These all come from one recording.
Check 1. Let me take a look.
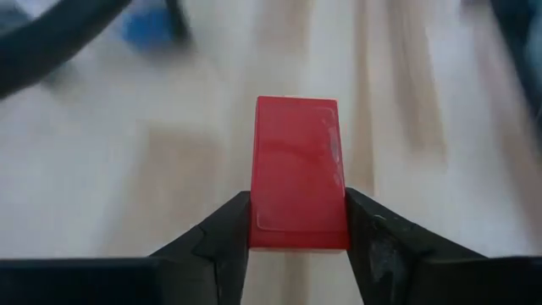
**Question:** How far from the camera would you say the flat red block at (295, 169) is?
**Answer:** That's 100 millimetres.

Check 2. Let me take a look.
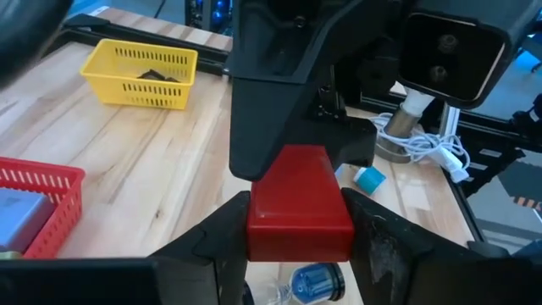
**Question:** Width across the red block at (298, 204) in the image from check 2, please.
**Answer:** The red block at (298, 204) in the image from check 2: about 33 millimetres.

